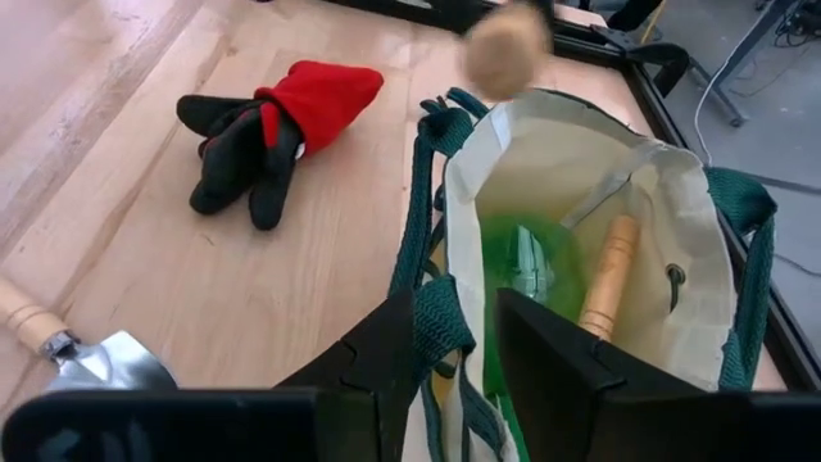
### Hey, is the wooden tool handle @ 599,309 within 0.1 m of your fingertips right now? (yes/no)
no

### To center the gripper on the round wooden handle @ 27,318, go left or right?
left

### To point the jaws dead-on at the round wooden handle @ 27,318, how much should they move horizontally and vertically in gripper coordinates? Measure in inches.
left by 8.6 in; down by 2.5 in

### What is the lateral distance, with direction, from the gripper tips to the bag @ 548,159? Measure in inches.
right by 2.5 in

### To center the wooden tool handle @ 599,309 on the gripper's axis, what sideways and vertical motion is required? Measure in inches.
right by 3.3 in; down by 2.1 in

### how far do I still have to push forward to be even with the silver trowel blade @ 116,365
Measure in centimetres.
~8.7 cm

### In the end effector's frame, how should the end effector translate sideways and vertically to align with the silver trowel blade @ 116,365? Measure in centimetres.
left by 17.1 cm; down by 8.8 cm

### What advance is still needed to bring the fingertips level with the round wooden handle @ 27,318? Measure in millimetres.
~94 mm

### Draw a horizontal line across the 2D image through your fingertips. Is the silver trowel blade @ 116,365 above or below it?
below

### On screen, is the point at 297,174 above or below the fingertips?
above

